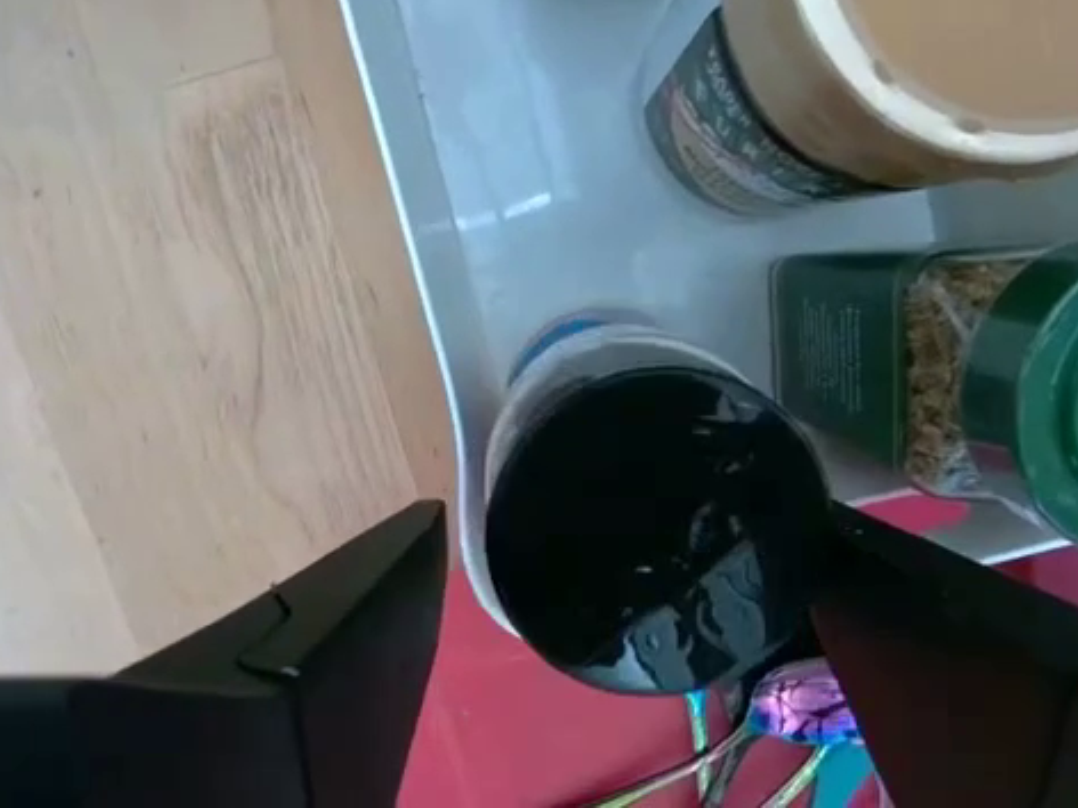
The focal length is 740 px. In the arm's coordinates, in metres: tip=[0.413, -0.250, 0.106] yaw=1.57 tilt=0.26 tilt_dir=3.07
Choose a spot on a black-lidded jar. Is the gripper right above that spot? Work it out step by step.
Black-lidded jar: pixel (649, 523)
Where the gripper would land: (619, 529)
Error right in the image: about 0.002 m
Error up in the image: about 0.005 m
Image right, in the arm's axes = (cos(yaw), sin(yaw)) = (cos(1.57), sin(1.57)) = (0.001, 1.000)
Image up, in the arm's axes = (-sin(yaw), cos(yaw)) = (-1.000, 0.001)
Move = error right * image right + error up * image up = 0.002 * (0.001, 1.000) + 0.005 * (-1.000, 0.001) = (-0.005, 0.002) m
New position = tip + move = (0.413, -0.250) + (-0.005, 0.002) = (0.408, -0.248) m
Distance to move = sqrt((-0.005)^2 + 0.002^2) = 0.005 m
Lined up (within 0.02 m)? 0.005 < 0.02, so yes
